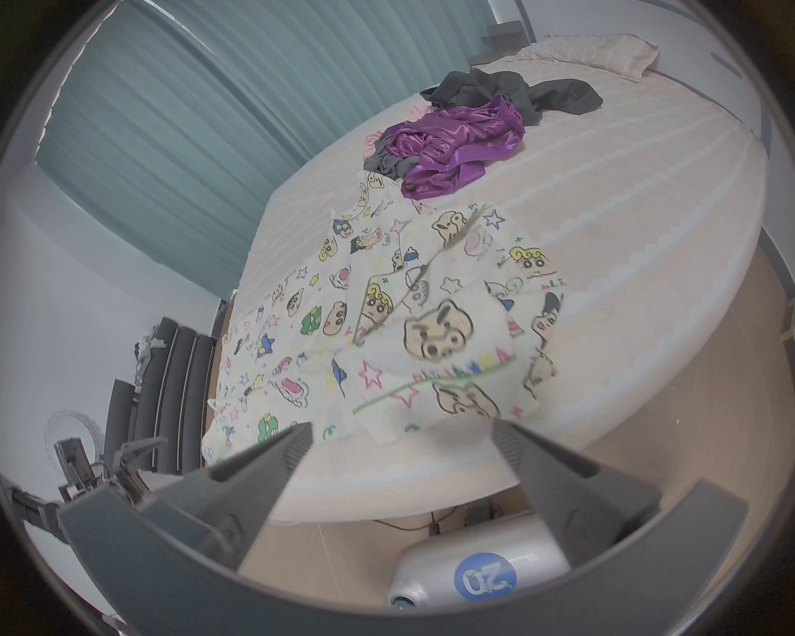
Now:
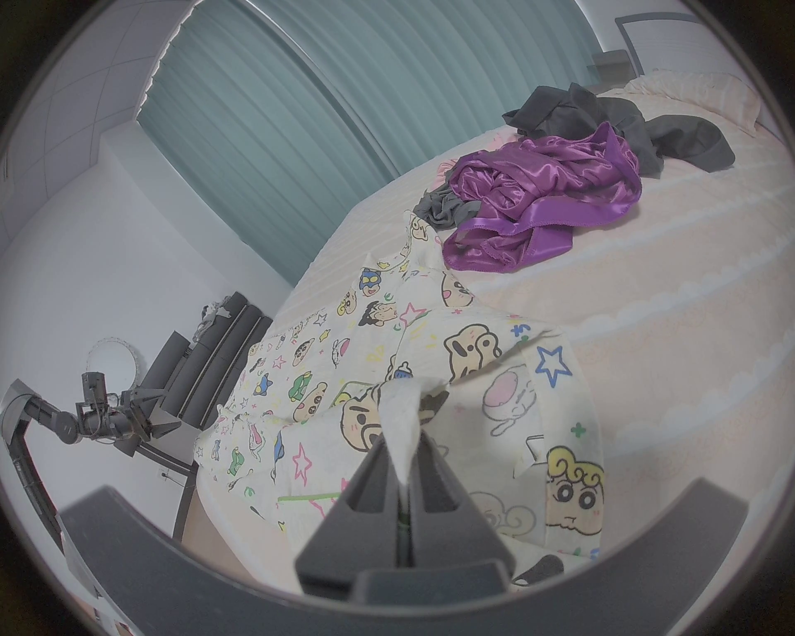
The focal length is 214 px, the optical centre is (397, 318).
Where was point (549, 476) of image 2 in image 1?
[515, 260]
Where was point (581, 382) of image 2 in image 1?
[511, 221]
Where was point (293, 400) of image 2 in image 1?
[310, 333]
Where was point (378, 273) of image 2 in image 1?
[346, 222]
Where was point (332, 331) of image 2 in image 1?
[322, 273]
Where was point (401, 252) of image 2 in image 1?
[358, 204]
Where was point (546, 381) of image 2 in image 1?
[493, 228]
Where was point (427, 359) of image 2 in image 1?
[425, 239]
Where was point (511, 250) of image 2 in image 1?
[448, 180]
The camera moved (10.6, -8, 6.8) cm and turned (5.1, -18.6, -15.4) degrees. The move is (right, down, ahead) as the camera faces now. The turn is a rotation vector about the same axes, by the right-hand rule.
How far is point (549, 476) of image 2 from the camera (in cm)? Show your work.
Match in image 1: (515, 260)
Lens distortion: too large to triangulate
Estimated depth ≈ 7.8 cm
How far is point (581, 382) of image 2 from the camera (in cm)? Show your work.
Match in image 1: (511, 221)
Lens distortion: too large to triangulate
Estimated depth ≈ 9.2 cm
